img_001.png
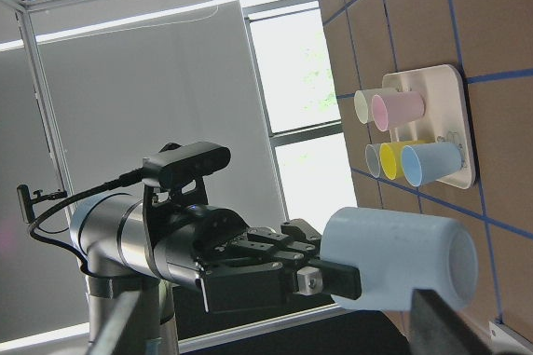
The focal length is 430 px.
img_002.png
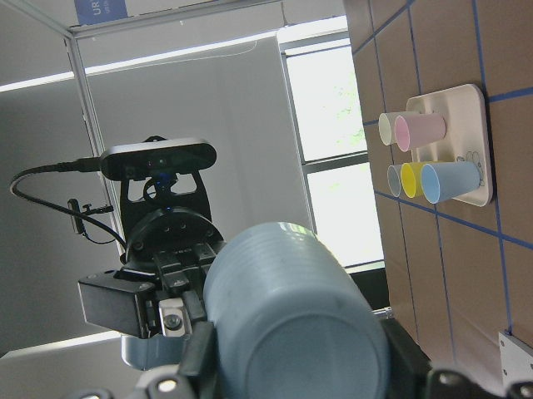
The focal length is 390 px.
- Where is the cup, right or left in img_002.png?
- Right
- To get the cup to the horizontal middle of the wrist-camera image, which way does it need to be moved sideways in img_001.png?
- Left
